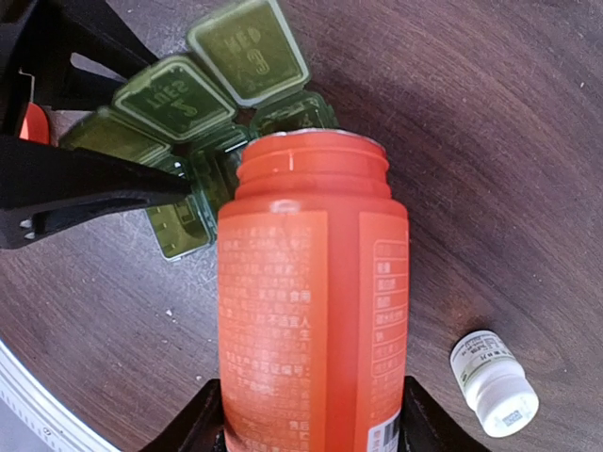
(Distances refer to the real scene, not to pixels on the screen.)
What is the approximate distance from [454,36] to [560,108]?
0.205 ft

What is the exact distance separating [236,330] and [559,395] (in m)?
0.21

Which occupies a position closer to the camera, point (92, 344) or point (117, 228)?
point (117, 228)

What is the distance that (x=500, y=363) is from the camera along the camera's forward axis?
0.11 metres

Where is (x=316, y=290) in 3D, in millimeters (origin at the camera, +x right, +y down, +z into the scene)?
(2, 13, 63)

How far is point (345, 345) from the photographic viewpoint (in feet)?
0.21

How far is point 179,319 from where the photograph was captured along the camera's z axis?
0.16 meters

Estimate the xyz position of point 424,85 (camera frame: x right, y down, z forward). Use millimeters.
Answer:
(50, -59, 121)

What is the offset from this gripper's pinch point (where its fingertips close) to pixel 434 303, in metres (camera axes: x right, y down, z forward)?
(0.059, -0.017, 0.047)

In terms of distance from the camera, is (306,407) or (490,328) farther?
(490,328)

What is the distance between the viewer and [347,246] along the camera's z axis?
0.213 feet

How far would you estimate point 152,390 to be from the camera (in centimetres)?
17.5

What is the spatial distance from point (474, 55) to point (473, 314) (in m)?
0.12

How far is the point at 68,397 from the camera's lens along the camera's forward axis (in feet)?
0.65

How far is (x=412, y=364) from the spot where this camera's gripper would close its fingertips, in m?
0.08

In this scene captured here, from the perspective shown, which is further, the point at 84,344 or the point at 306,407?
the point at 84,344

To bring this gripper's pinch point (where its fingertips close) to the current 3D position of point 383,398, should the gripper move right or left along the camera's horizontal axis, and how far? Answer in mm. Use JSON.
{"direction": "right", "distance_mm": 17}

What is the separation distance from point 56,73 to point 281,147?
0.335ft

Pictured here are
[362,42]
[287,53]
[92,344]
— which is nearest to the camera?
[287,53]

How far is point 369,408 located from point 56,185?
9.7 cm

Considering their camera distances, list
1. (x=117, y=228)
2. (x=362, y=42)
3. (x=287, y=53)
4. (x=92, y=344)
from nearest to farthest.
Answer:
(x=287, y=53), (x=362, y=42), (x=117, y=228), (x=92, y=344)

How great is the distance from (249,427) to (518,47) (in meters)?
0.18

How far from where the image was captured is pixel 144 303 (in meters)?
0.16

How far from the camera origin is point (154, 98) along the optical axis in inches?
3.25

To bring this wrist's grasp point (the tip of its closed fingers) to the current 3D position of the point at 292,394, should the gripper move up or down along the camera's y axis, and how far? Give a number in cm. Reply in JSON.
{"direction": "up", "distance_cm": 1.8}

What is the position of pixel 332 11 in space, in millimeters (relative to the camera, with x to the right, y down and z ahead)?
(11, -93, 119)

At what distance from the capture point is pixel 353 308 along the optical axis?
6.4 centimetres
